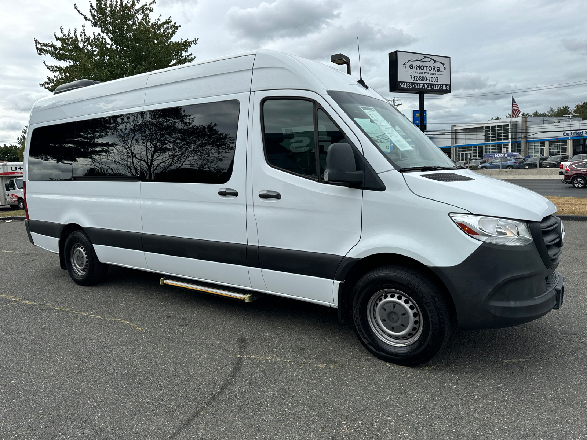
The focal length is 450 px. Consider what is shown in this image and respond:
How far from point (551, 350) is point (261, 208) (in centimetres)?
270

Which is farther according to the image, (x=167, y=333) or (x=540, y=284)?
(x=167, y=333)

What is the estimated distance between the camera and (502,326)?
3.16 m

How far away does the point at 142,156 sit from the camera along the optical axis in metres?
5.02

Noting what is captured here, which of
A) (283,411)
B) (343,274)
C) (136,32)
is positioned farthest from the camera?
(136,32)

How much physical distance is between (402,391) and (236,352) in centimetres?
143

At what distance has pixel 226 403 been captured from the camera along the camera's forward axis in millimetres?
2984

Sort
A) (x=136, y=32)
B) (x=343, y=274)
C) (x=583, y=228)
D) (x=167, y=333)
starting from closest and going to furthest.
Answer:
1. (x=343, y=274)
2. (x=167, y=333)
3. (x=583, y=228)
4. (x=136, y=32)

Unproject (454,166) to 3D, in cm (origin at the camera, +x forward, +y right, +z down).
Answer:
(413, 149, -50)

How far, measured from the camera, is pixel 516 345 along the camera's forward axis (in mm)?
3754

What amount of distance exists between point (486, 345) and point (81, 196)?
4.96 meters

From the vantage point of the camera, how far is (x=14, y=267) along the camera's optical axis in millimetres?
7418

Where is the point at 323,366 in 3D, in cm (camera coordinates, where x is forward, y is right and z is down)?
(349, 24, 115)

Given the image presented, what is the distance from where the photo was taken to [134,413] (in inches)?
114

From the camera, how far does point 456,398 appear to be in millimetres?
2982

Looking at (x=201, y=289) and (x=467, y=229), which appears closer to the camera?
(x=467, y=229)

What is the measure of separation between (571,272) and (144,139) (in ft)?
18.7

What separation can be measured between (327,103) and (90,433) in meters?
2.87

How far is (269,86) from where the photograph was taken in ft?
13.2

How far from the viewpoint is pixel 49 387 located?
3.28 metres

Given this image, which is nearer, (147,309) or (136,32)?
(147,309)

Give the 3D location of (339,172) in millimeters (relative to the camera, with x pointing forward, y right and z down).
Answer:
(3342, 348, -359)

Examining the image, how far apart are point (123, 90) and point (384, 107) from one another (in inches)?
122
